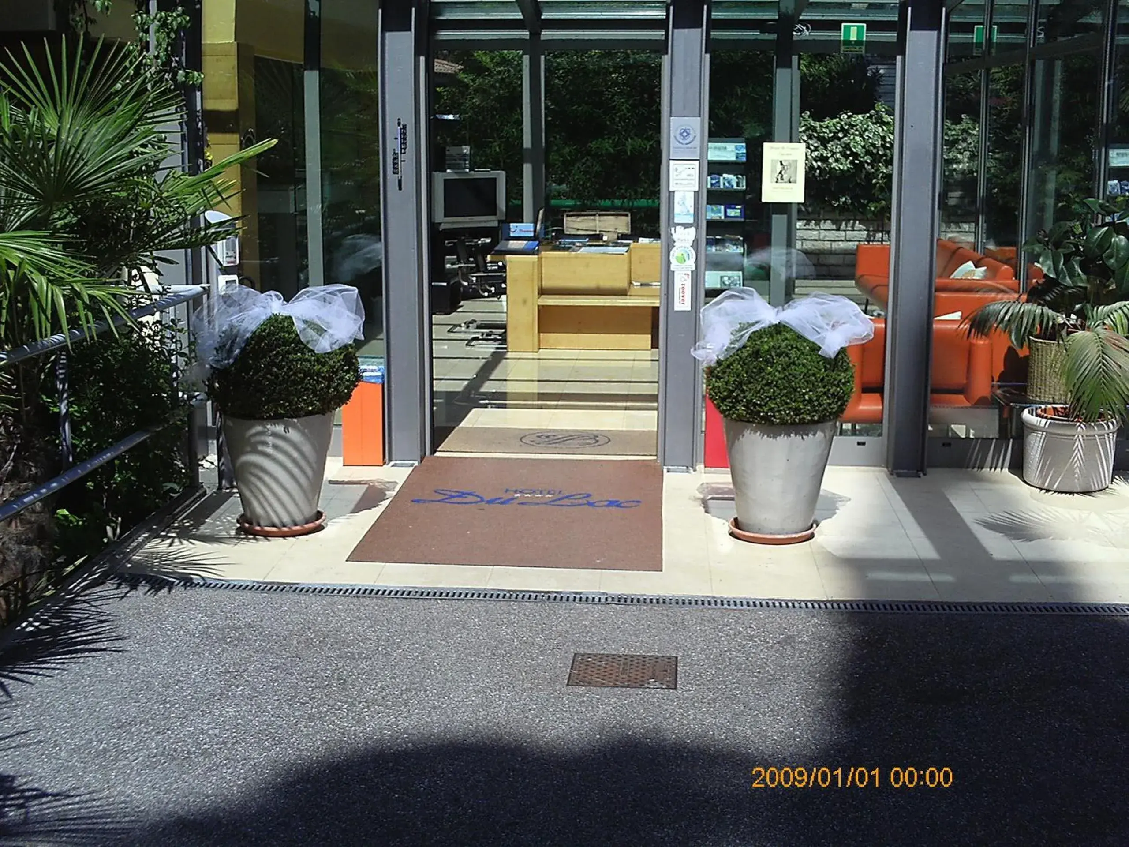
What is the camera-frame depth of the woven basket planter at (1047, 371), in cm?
775.4
